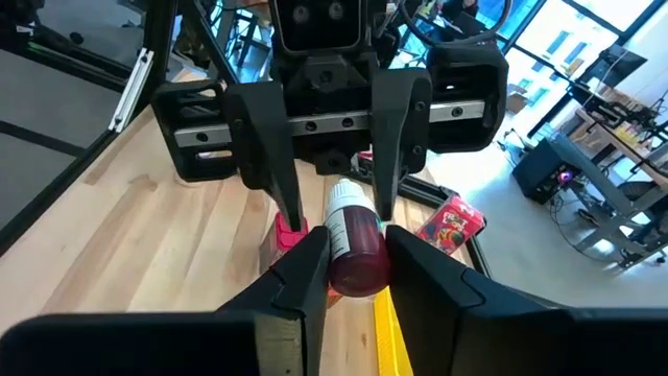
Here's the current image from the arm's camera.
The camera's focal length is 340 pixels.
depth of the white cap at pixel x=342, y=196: 11.7 cm
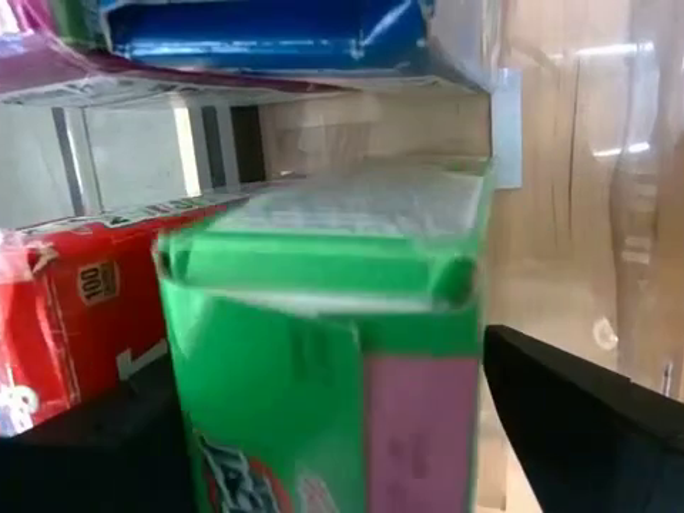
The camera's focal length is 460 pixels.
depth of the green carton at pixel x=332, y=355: 5.4 cm
